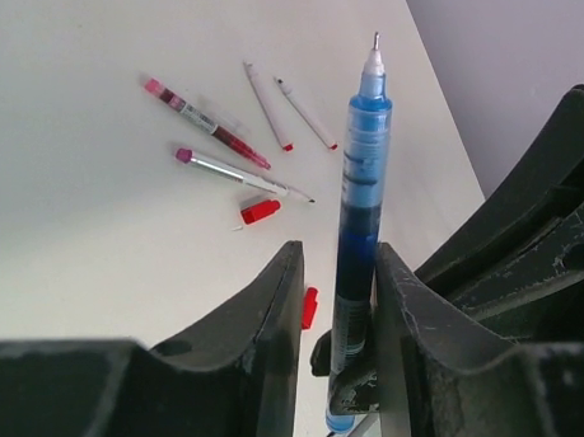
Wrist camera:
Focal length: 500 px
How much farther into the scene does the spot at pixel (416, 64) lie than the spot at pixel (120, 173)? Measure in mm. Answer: 333 mm.
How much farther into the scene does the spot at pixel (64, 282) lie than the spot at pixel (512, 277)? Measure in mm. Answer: 158 mm.
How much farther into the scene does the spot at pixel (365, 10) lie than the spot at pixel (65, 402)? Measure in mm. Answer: 571 mm.
